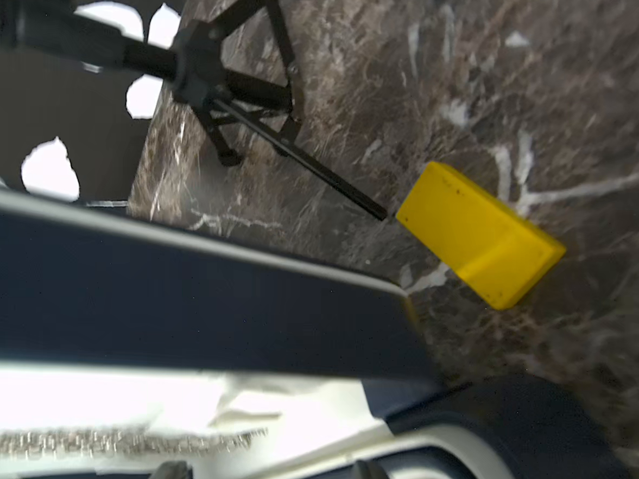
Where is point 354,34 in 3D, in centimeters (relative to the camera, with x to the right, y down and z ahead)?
(1.7, -10.8, 22.3)

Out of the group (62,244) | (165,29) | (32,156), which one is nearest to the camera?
(62,244)

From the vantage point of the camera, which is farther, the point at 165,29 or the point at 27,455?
the point at 165,29

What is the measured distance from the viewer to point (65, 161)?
0.472m

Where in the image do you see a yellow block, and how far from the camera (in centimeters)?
[480,236], 15.8 centimeters

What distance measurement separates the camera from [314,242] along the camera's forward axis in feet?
0.794

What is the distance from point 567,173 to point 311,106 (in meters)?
0.146

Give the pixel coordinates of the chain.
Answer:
(63, 448)

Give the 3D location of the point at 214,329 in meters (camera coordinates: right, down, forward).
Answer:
(-0.020, 0.016, 0.066)

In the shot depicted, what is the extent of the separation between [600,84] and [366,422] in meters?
0.135

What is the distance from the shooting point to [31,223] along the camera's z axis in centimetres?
5.4

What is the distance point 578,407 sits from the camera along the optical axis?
0.141 m

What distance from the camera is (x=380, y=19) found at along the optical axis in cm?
21.1

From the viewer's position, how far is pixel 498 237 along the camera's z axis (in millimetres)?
153

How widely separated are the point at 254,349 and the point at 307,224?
0.178 meters

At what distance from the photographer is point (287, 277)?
0.280ft

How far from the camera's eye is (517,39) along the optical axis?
16.5 centimetres

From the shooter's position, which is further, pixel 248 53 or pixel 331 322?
pixel 248 53

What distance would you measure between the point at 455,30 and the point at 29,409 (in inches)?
8.99
